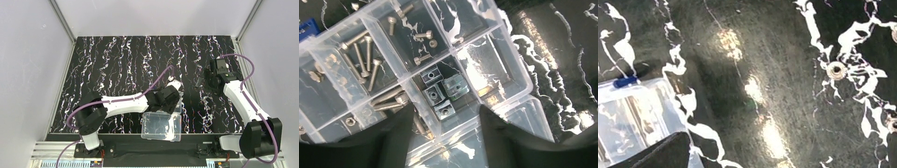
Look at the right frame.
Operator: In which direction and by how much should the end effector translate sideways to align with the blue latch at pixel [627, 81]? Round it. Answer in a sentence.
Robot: The lateral shift required before the jaws line up with the blue latch at pixel [627, 81] is 0.12 m to the left.
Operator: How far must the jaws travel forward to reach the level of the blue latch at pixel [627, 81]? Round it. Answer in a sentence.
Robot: Moving straight along its axis, the tool tip reaches the level of the blue latch at pixel [627, 81] after 0.10 m.
